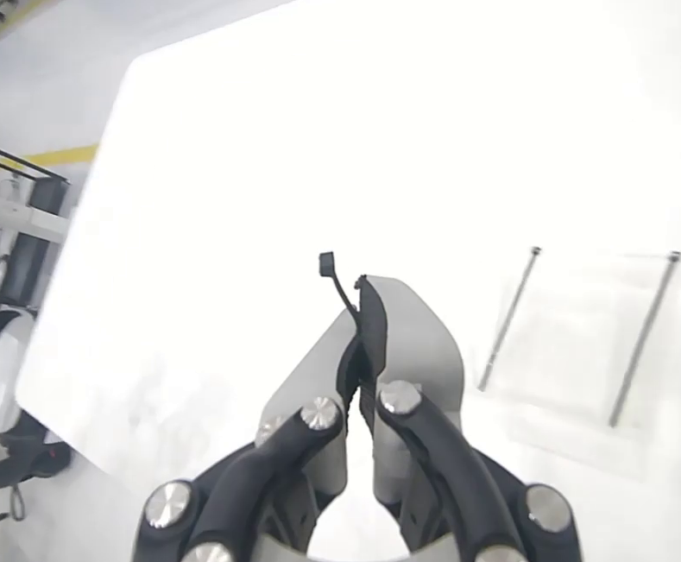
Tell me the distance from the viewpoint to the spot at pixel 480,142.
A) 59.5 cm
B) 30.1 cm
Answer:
B)
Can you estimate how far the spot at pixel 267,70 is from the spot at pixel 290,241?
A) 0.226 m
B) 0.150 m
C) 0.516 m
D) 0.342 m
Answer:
A)
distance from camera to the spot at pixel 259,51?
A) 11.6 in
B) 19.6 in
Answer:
B)
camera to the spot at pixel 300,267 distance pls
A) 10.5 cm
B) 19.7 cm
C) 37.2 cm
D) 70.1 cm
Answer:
C)
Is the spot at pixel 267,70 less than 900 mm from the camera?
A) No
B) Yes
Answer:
B)
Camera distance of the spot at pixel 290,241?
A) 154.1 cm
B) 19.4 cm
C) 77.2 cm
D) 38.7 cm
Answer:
D)
